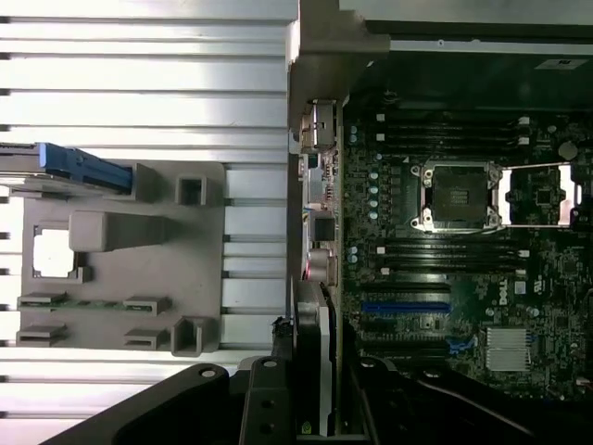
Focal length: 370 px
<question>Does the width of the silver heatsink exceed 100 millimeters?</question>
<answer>no</answer>
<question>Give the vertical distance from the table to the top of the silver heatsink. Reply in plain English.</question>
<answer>Measured up from the table, the highest point of the silver heatsink is at 19 millimeters.</answer>
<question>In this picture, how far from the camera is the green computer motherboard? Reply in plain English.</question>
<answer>The distance between the camera and the green computer motherboard comes out to 379 millimeters.</answer>
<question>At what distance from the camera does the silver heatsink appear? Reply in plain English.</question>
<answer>In camera coordinates, the silver heatsink has a depth of 374 millimeters.</answer>
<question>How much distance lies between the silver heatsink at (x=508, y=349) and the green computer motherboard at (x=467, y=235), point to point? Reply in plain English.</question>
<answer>The actual distance between the silver heatsink at (x=508, y=349) and the green computer motherboard at (x=467, y=235) is close to 124 millimeters.</answer>
